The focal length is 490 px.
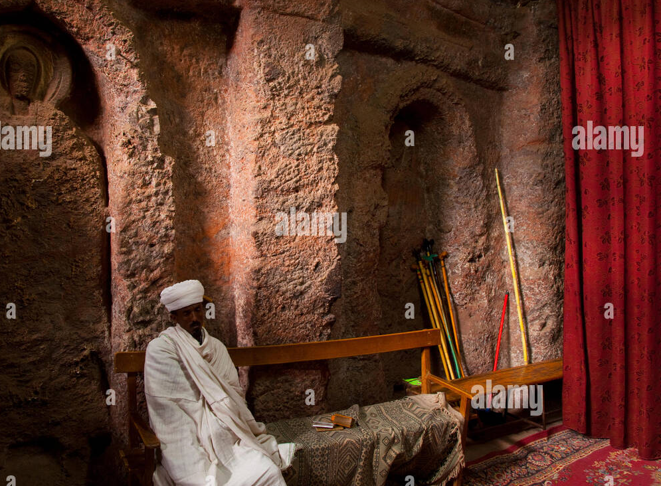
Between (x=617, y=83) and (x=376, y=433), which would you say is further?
(x=617, y=83)

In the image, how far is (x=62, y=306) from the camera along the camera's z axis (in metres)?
2.70

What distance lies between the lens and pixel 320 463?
2516mm

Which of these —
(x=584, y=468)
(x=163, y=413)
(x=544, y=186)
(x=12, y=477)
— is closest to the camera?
(x=163, y=413)

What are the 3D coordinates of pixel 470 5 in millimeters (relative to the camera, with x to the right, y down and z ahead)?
(1169, -1989, 4206)

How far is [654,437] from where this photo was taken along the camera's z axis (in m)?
3.39

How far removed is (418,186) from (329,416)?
2.32 m

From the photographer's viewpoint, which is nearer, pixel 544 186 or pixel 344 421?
pixel 344 421

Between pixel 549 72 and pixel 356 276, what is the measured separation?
2.47 m

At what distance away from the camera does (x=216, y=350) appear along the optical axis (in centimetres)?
242

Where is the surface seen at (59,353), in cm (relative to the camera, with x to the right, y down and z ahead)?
(-152, 62, 267)

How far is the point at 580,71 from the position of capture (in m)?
3.88

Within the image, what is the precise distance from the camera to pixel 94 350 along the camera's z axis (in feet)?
9.06

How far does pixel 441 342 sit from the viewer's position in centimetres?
405

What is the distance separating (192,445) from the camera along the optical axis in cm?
210

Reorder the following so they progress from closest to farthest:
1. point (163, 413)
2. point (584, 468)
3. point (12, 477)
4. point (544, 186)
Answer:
point (163, 413), point (12, 477), point (584, 468), point (544, 186)

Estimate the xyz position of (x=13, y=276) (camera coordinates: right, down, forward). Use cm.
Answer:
(-171, 18, 257)

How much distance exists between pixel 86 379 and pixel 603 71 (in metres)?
4.13

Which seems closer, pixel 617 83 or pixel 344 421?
pixel 344 421

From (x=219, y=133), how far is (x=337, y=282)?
4.05 ft

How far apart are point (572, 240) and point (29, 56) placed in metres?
3.88

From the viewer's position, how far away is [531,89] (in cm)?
431

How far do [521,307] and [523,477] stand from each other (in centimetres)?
154
